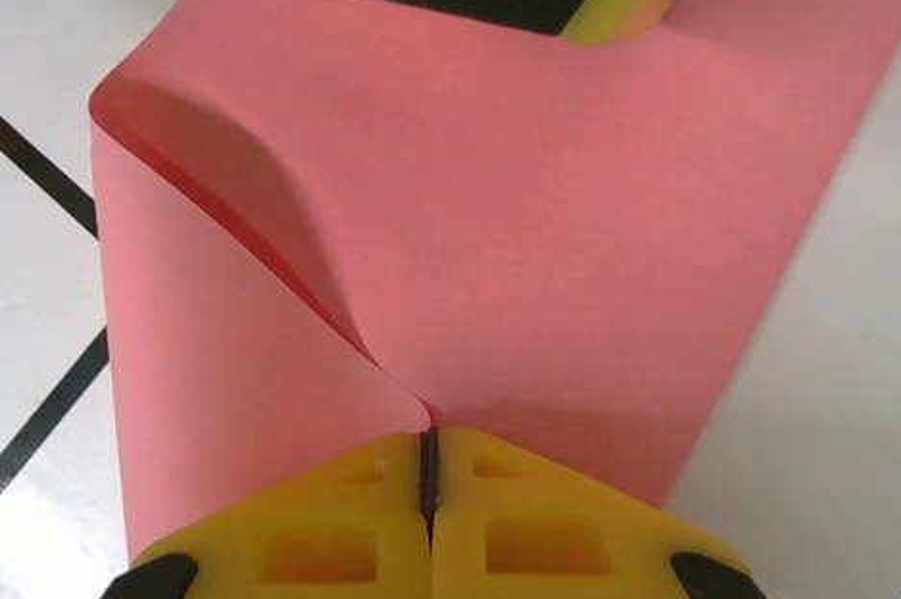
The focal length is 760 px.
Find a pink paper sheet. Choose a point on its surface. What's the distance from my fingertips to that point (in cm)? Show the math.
Where the fingertips would meet: pixel (431, 476), depth ≈ 9.3 cm
Pink paper sheet: pixel (544, 231), depth ≈ 10.3 cm
Forward = object depth - fingertip depth = 10.3 - 9.3 = 1.0 cm
Right of the fingertips ≈ 1.6 cm
Down from the fingertips ≈ -3.0 cm
Straight-line distance = √(forward² + right² + down²) = √(1.0² + 1.6² + (-3.0)²) = 3.5 cm
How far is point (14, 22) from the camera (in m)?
0.12
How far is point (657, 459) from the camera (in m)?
0.09
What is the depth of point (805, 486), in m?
0.09
